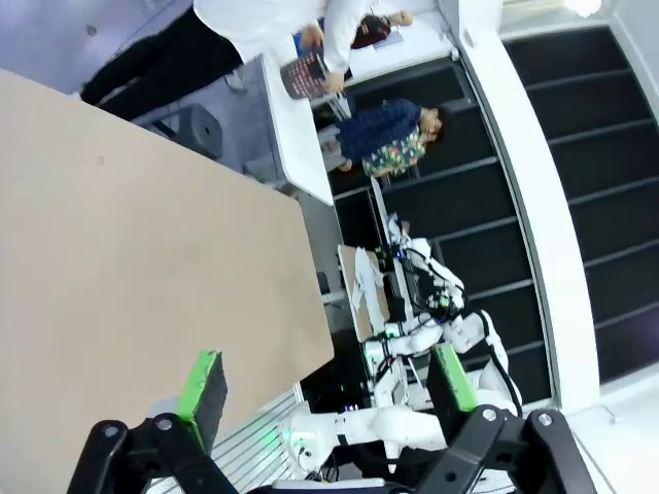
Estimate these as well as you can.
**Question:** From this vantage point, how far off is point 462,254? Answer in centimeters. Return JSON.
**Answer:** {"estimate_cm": 356.9}

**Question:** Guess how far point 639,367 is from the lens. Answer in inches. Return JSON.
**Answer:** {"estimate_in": 111.7}

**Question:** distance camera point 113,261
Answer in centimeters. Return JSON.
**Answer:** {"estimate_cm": 50.8}

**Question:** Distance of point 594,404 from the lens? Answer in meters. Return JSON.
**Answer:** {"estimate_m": 2.937}

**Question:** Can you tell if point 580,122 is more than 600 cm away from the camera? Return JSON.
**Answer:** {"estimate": false}

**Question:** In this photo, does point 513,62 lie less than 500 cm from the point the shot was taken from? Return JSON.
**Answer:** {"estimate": true}

